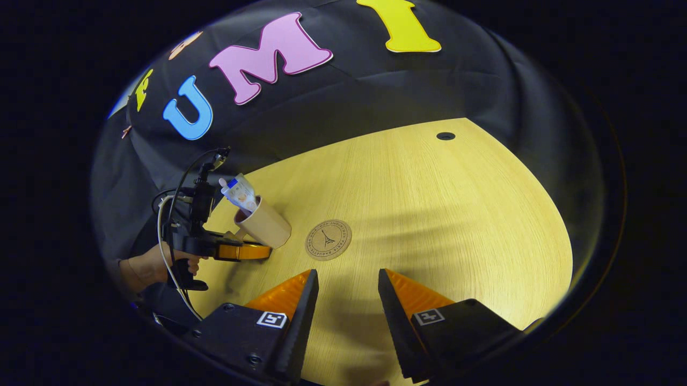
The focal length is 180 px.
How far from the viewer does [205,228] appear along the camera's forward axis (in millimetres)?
607

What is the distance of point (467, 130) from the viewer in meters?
0.378

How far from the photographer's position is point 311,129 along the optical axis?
56.0cm

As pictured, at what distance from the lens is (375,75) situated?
37.6cm

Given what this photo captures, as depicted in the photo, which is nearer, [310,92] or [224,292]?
[224,292]

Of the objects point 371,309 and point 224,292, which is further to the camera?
point 224,292

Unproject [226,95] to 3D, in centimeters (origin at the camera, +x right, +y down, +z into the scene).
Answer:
(-40.8, -40.2, 38.8)

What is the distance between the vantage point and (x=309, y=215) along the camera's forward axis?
15.04 inches

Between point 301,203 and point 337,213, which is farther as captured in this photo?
point 301,203

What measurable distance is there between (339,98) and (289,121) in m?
0.198

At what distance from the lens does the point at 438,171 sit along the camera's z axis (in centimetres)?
31.8

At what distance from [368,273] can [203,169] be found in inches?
12.87

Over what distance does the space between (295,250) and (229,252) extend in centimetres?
13.0

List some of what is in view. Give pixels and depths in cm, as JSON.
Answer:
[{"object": "cup", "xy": [265, 225], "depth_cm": 30.0}, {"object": "light wooden table", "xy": [456, 214], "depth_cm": 23.3}, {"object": "coaster", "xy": [329, 239], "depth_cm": 30.6}]

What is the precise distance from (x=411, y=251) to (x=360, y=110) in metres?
0.486

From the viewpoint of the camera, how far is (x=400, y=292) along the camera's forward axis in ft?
0.321

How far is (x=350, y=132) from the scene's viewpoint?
1.871ft

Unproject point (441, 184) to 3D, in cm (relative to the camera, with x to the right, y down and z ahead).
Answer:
(18.5, -2.9, 29.0)
